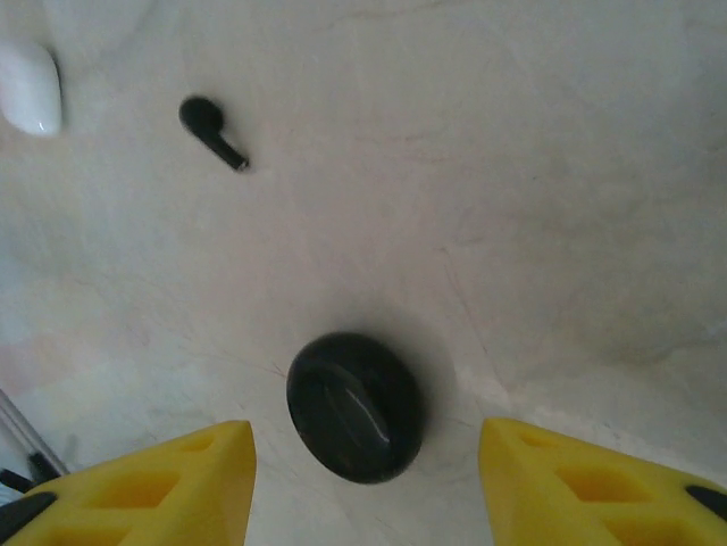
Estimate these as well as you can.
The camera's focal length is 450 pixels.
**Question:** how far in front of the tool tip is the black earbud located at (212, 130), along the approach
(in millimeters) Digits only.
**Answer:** 96

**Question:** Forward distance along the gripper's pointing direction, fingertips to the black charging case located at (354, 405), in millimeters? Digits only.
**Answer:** 33

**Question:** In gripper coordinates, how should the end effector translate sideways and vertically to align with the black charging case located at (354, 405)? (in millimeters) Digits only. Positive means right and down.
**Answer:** -3, 20

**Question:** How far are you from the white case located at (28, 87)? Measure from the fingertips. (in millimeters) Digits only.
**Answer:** 246

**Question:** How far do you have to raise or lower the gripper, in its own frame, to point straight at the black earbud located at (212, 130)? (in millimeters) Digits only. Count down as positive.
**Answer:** -49

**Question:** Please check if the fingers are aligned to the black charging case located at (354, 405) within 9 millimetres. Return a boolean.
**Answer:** false

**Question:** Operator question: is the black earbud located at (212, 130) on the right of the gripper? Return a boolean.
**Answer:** false

